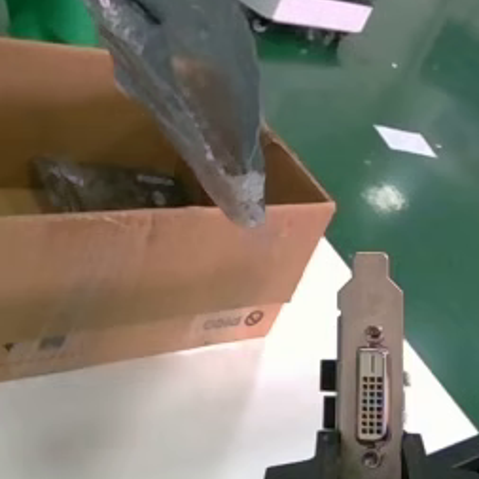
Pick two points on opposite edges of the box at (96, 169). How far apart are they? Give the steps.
True size ≈ 28.6 cm
Edges: (76, 48), (129, 356)
Size in pixels = √((129 - 76)² + (356 - 48)²) = 313 px
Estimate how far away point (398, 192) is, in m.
2.67
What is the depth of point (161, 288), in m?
0.58
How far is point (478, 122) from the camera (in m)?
3.57
